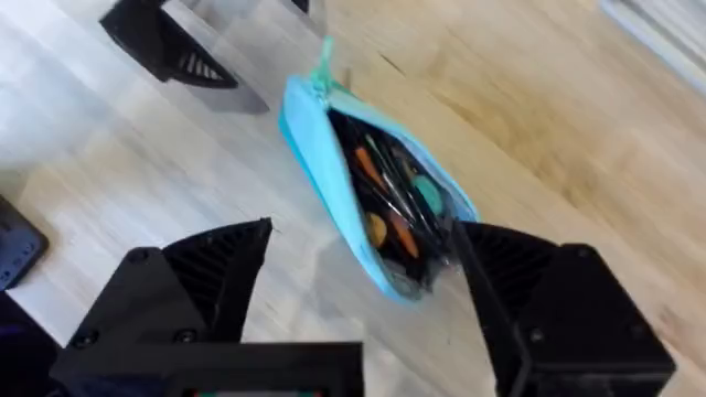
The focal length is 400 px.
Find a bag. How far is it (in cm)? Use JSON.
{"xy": [322, 109], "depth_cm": 32.4}
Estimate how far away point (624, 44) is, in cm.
41.1
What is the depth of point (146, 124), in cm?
43.5
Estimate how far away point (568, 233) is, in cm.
40.0
